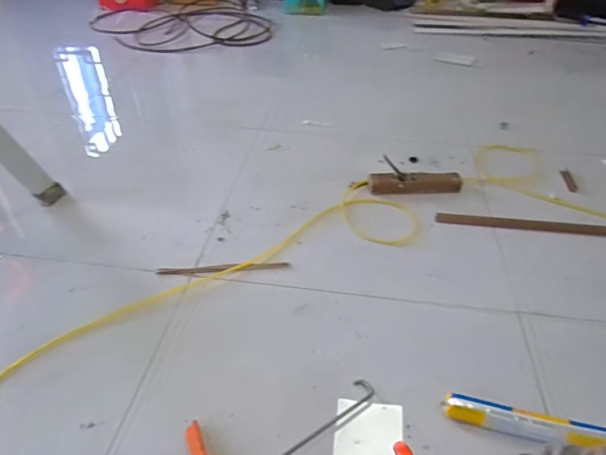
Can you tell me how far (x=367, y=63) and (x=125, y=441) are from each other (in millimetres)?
1793

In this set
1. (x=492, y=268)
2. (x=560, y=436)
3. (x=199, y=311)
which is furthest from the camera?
(x=492, y=268)

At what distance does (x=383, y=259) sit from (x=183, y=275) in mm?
512

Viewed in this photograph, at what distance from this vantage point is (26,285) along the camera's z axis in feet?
3.558

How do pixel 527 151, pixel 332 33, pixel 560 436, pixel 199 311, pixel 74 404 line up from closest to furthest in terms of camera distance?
1. pixel 560 436
2. pixel 74 404
3. pixel 199 311
4. pixel 527 151
5. pixel 332 33

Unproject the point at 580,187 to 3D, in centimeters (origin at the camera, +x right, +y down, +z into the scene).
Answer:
(84.1, -12.0, 135.1)

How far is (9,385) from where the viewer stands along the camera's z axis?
866mm

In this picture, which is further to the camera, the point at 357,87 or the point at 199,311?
the point at 357,87

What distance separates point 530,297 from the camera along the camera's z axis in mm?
1060

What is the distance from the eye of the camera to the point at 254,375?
888 millimetres

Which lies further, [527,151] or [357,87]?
[357,87]

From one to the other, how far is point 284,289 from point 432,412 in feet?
1.386

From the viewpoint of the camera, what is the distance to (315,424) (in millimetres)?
811

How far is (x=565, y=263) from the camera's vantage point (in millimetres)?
1090

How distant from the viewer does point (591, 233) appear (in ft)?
3.760

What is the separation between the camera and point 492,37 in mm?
2132

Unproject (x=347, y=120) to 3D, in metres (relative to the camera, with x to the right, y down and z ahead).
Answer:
(0.184, -0.447, 1.856)

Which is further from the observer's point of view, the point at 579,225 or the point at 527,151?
the point at 527,151

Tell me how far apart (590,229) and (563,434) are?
607mm

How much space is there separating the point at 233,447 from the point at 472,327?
53.2 cm

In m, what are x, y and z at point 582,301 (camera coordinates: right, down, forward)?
(0.659, 0.175, 1.049)

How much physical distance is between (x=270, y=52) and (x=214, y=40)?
0.945ft

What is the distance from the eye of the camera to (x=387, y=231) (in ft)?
4.008
